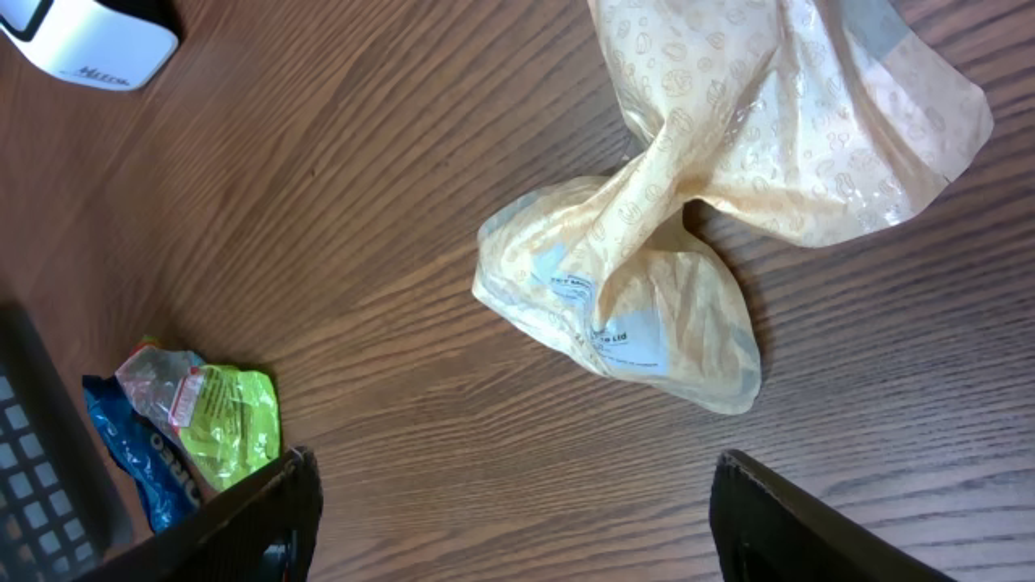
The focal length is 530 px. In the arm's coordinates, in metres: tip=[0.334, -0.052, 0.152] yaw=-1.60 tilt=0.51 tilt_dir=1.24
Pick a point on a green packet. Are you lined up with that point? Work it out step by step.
Green packet: pixel (223, 419)
Going straight down, the gripper lands at: (659, 311)
Gap right in the image ≈ -0.342 m
Gap up in the image ≈ -0.157 m
Image right, in the arm's axes = (cos(yaw), sin(yaw)) = (cos(-1.60), sin(-1.60)) = (-0.029, -1.000)
Image up, in the arm's axes = (-sin(yaw), cos(yaw)) = (1.000, -0.029)
Move = gap right * image right + gap up * image up = -0.342 * (-0.029, -1.000) + (-0.157) * (1.000, -0.029) = (-0.147, 0.347) m
Goal = tip + move = (0.334, -0.052) + (-0.147, 0.347) = (0.187, 0.295) m
Distance to move = sqrt((-0.147)^2 + 0.347^2) = 0.377 m
Lined up (within 0.02 m)? 0.377 >= 0.02, so no
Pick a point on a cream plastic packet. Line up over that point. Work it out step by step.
Cream plastic packet: pixel (806, 122)
Going straight down, the gripper lands at: (659, 311)
Gap right in the image ≈ 0.038 m
Gap up in the image ≈ 0.065 m
Image right, in the arm's axes = (cos(yaw), sin(yaw)) = (cos(-1.60), sin(-1.60)) = (-0.029, -1.000)
Image up, in the arm's axes = (-sin(yaw), cos(yaw)) = (1.000, -0.029)
Move = gap right * image right + gap up * image up = 0.038 * (-0.029, -1.000) + 0.065 * (1.000, -0.029) = (0.064, -0.040) m
Goal = tip + move = (0.334, -0.052) + (0.064, -0.040) = (0.398, -0.092) m
Distance to move = sqrt(0.064^2 + (-0.040)^2) = 0.075 m
Already lined up (within 0.02 m)? 0.075 >= 0.02, so no
